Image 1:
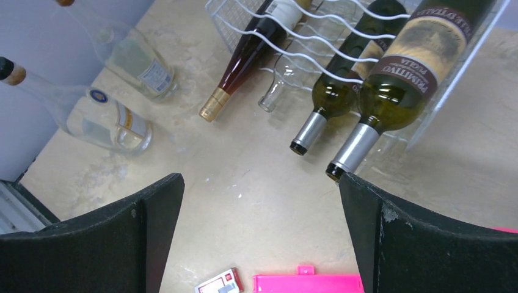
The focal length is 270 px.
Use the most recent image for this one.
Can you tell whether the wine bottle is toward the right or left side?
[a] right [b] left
a

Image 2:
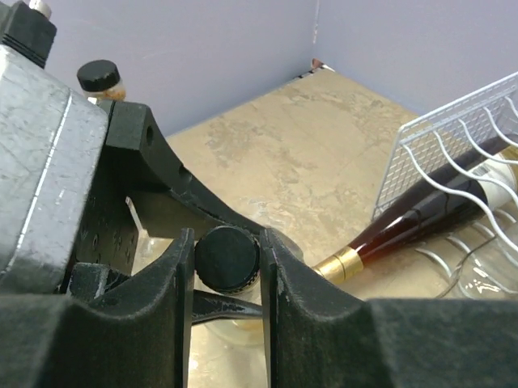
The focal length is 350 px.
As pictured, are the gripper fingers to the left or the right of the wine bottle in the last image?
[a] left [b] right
a

